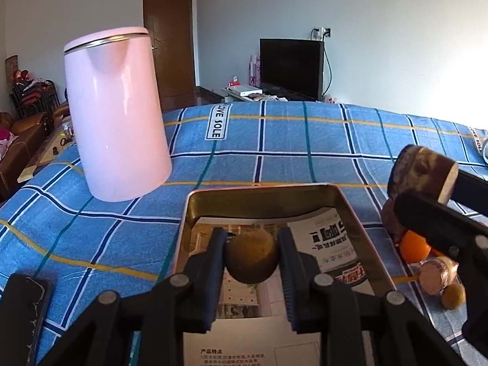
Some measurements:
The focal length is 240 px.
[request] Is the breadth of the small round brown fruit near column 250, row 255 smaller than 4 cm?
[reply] Yes.
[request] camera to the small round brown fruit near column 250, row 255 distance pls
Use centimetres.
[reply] Approx. 10 cm.
